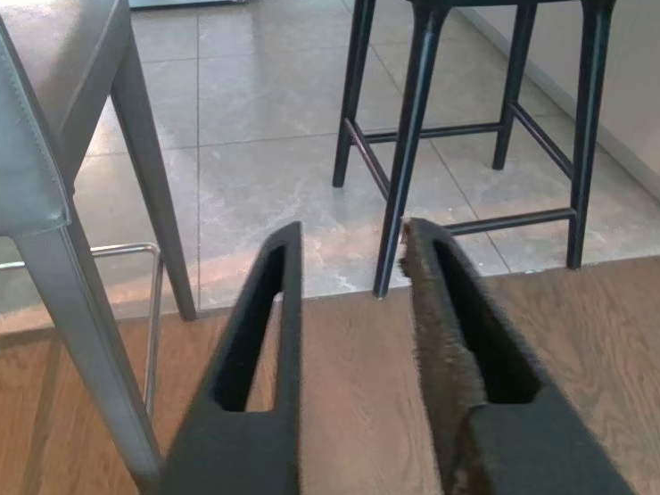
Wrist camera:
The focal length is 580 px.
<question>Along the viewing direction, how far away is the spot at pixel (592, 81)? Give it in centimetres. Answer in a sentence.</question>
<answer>From the viewpoint of this photo, the spot at pixel (592, 81) is 91.6 centimetres away.</answer>
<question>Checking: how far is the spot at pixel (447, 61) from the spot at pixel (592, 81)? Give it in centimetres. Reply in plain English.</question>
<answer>Straight-line distance, the spot at pixel (447, 61) to the spot at pixel (592, 81): 104.5 centimetres.</answer>
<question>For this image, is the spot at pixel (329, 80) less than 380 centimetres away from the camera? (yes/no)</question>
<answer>Yes.</answer>
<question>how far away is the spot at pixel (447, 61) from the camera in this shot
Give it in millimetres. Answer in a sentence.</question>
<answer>The spot at pixel (447, 61) has a depth from the camera of 1902 millimetres.</answer>
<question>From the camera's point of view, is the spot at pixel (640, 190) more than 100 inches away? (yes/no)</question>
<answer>No.</answer>
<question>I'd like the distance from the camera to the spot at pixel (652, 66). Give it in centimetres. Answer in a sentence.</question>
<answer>The spot at pixel (652, 66) sits 119.3 centimetres from the camera.</answer>
